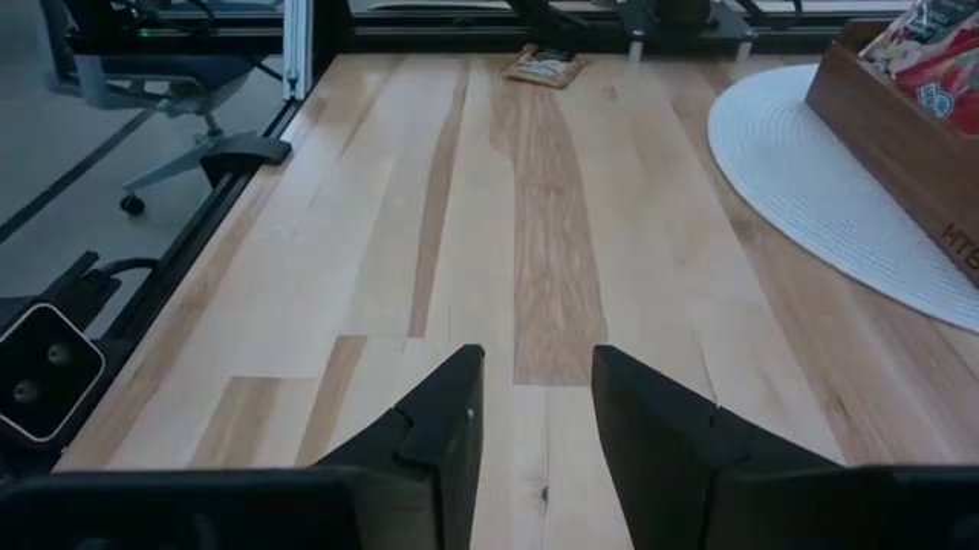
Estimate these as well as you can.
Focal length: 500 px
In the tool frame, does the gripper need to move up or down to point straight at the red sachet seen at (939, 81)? It's up.
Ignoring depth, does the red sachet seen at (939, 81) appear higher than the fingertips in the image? Yes.
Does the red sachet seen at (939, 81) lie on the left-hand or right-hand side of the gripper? Hmm, right.
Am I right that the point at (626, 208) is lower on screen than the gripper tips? No.
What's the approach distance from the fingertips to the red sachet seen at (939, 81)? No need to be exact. Roughly 0.24 m.
